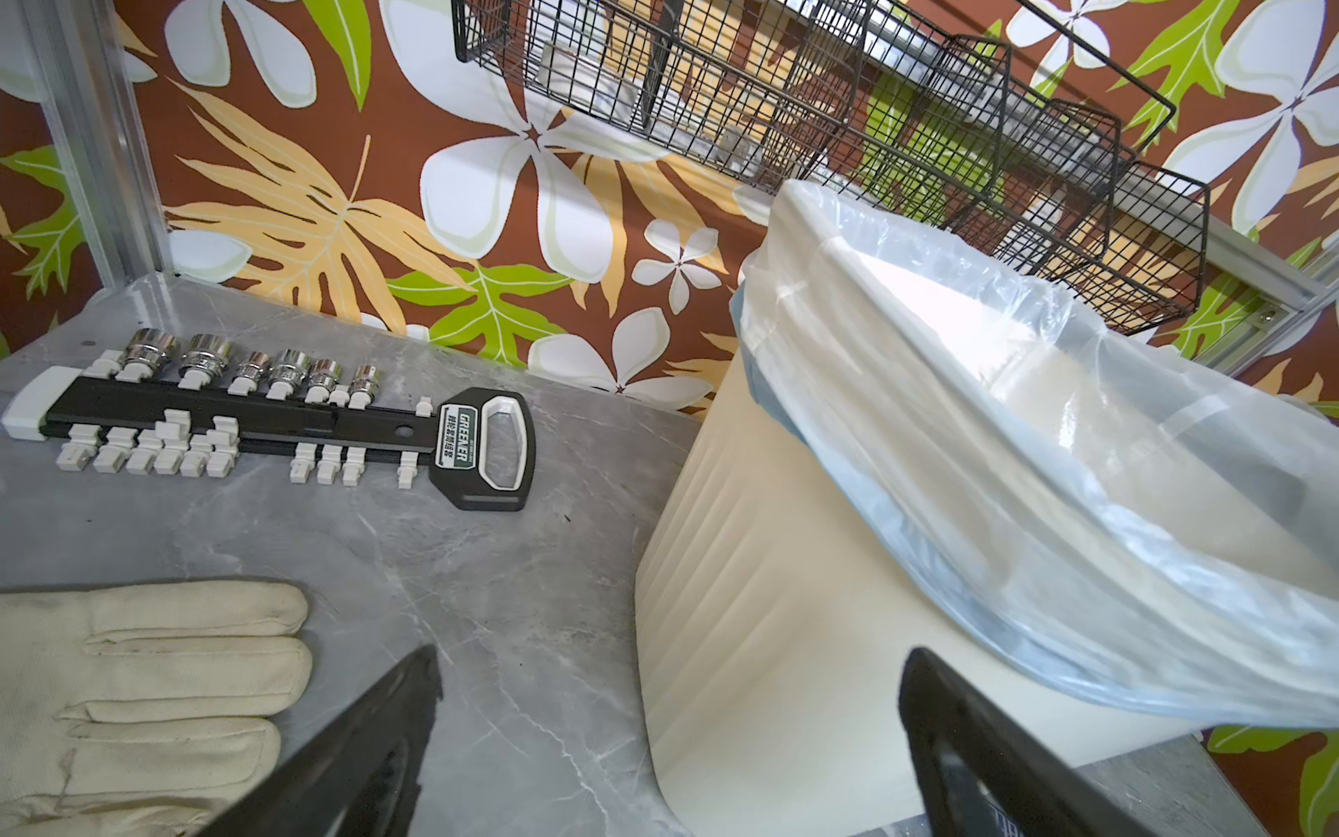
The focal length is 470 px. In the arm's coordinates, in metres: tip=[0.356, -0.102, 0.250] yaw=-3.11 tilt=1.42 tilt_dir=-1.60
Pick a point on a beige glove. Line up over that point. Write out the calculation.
Beige glove: pixel (137, 672)
Spot straight below the gripper: below the image
Offset right in the image ≈ -0.186 m
Offset up in the image ≈ 0.072 m
Image right, in the arm's axes = (cos(yaw), sin(yaw)) = (cos(-3.11), sin(-3.11)) = (-1.000, -0.032)
Image up, in the arm's axes = (-sin(yaw), cos(yaw)) = (0.032, -1.000)
Move = offset right × image right + offset up × image up = -0.186 × (-1.000, -0.032) + 0.072 × (0.032, -1.000) = (0.188, -0.066) m
Target = tip + move = (0.356, -0.102) + (0.188, -0.066) = (0.544, -0.168) m
Distance to move = √(0.188² + (-0.066)²) = 0.199 m
Lined up already (within 0.02 m)? 0.199 ≥ 0.02, so no
